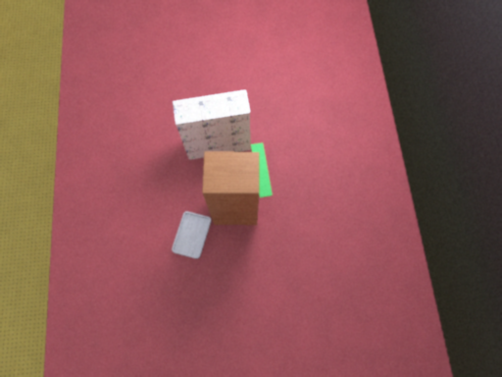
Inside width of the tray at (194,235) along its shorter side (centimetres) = 6
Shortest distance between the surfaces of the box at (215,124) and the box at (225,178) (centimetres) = 9
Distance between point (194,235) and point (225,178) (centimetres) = 26
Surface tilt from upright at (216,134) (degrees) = 0
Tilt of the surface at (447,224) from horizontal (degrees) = 90
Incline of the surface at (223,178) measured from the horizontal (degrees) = 0
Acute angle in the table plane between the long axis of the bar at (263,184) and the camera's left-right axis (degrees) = 81
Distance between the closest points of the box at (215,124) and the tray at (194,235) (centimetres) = 13
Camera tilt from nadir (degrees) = 18
